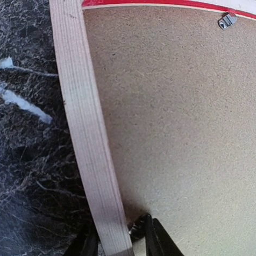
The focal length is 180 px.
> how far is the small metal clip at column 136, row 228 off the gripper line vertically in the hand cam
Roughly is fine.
down by 1 centimeter
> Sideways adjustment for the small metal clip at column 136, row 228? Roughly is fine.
right by 1 centimeter
